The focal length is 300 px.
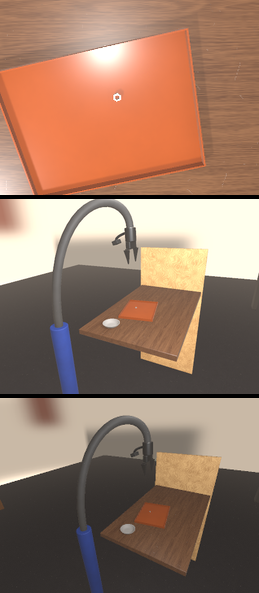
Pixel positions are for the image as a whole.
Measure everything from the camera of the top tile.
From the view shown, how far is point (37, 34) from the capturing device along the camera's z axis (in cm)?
38.0

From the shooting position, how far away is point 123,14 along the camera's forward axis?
38.2 cm

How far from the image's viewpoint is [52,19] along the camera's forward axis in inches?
14.82

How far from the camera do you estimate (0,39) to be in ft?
1.241

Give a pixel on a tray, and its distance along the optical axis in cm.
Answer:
[97,128], 41.8 cm

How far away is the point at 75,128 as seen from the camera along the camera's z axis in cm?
41.6
